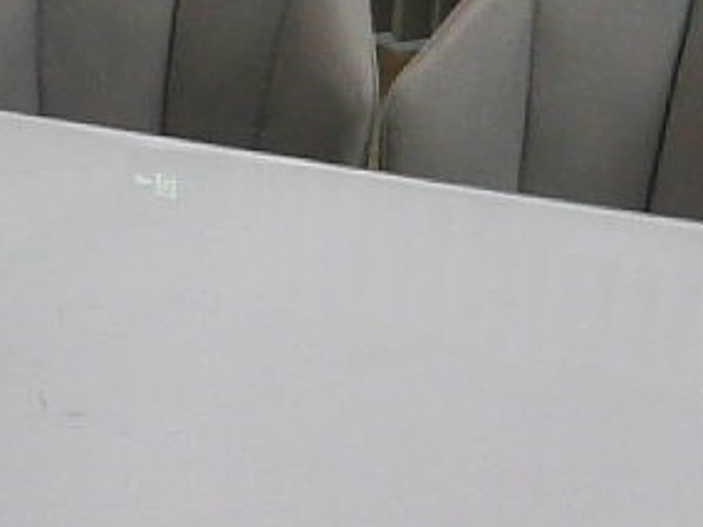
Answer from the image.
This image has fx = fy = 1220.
**Measure how far the surface at (701, 107) and the surface at (419, 473) are from each other.
Options: 2.423 meters | 0.682 meters | 0.362 meters | 1.286 meters**
0.682 meters

**what's the real distance the surface at (320, 174) to the surface at (513, 481)
Options: 0.248 meters | 0.402 meters | 0.153 meters | 0.095 meters**
0.402 meters

**I want to know how far the surface at (216, 231) is from the surface at (672, 290).
Options: 1.177 meters | 0.295 meters | 2.350 meters | 0.589 meters**
0.295 meters

**Would the surface at (585, 357) be farther from the viewpoint than the surface at (419, 473)?
Options: Yes | No**
Yes

**distance camera the surface at (701, 107)
Options: 1.736 meters | 2.671 meters | 1.129 meters | 0.734 meters**
1.129 meters

